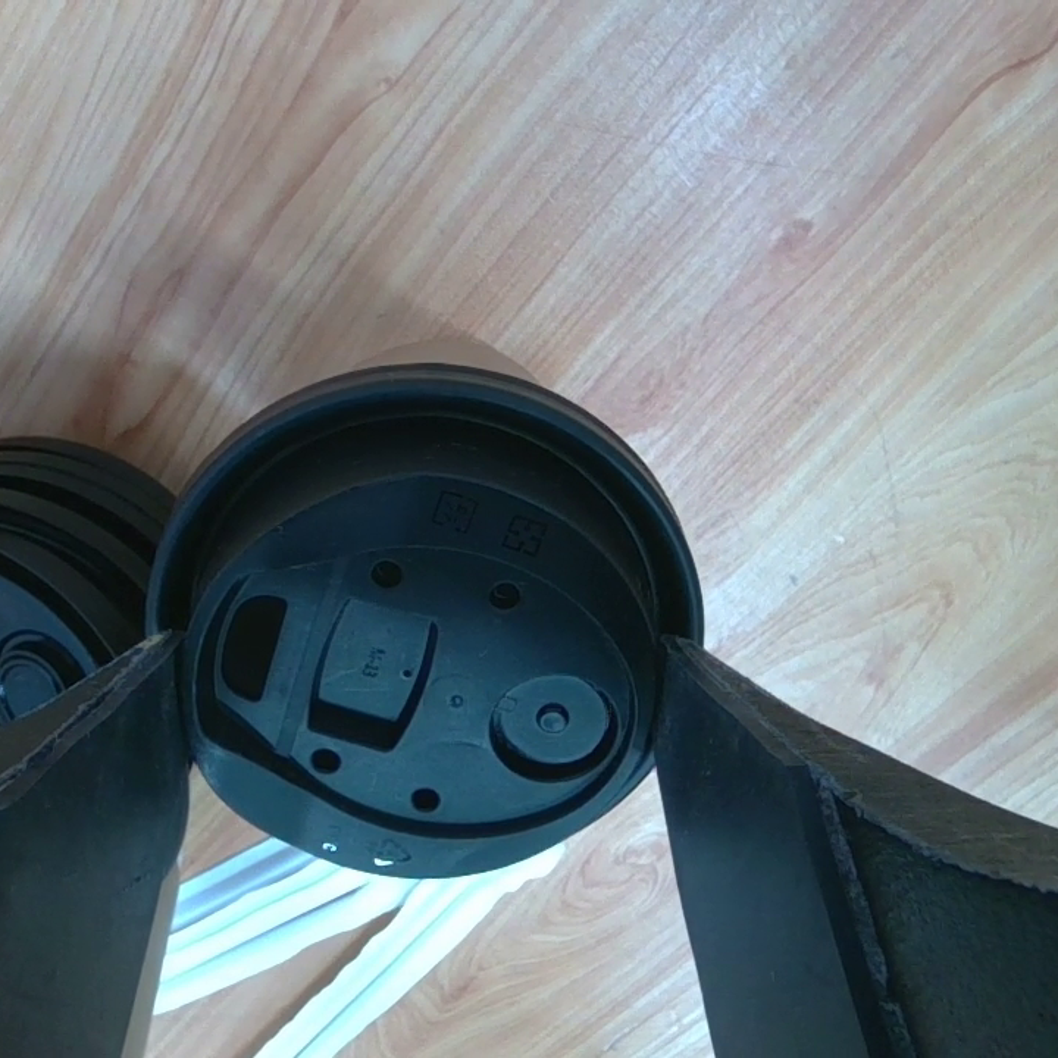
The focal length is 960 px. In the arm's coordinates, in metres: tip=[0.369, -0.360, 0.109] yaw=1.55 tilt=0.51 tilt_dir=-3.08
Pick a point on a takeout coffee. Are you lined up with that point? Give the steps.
Takeout coffee: at (423, 641)
Spot straight below the gripper: (423, 659)
Offset right in the picture ~ 0.000 m
Offset up in the picture ~ 0.007 m
Picture right, in the arm's axes = (cos(yaw), sin(yaw)) = (cos(1.55), sin(1.55)) = (0.021, 1.000)
Picture up, in the arm's axes = (-sin(yaw), cos(yaw)) = (-1.000, 0.021)
Move = offset right * picture right + offset up * picture up = 0.000 * (0.021, 1.000) + 0.007 * (-1.000, 0.021) = (-0.007, 0.000) m
New position = tip + move = (0.369, -0.360) + (-0.007, 0.000) = (0.362, -0.360) m
Length of the move = sqrt((-0.007)**2 + 0.000**2) = 0.007 m
Lined up (within 0.02 m)? 0.007 < 0.02, so yes
